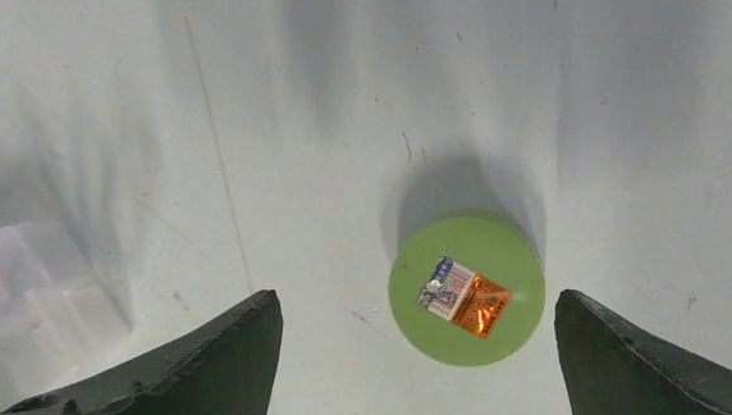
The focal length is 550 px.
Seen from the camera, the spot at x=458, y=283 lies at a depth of 16.8 cm.
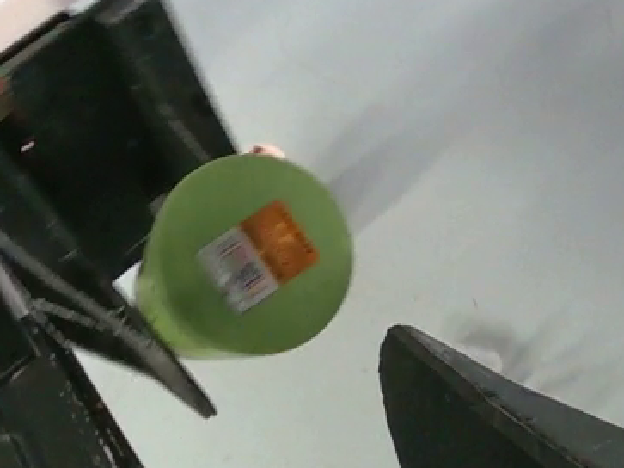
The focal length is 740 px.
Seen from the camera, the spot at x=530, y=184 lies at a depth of 54.6 cm.
